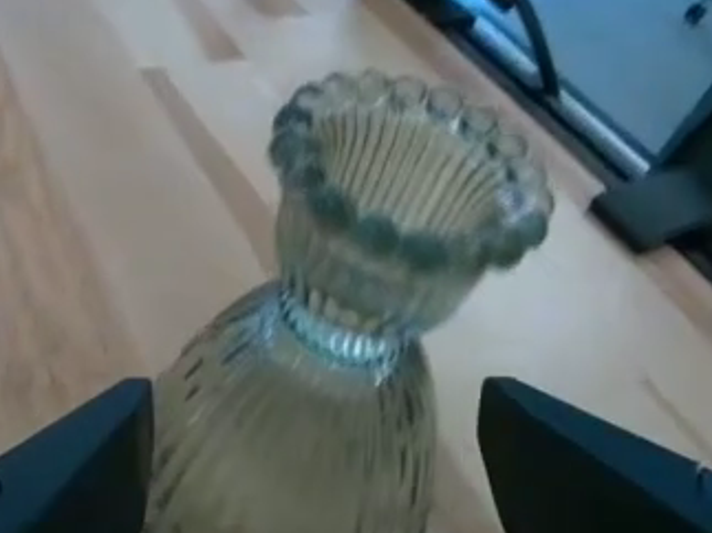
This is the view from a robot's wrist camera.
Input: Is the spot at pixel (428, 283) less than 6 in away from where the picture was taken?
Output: Yes.
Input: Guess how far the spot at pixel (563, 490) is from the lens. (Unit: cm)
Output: About 8.6 cm.
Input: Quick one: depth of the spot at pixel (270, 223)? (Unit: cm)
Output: About 22.1 cm.
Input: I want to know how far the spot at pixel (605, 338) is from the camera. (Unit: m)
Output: About 0.228 m.
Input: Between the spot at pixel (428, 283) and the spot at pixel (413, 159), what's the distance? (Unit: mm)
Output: About 24 mm.
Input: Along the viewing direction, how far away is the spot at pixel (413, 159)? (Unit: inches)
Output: About 4.6 in.
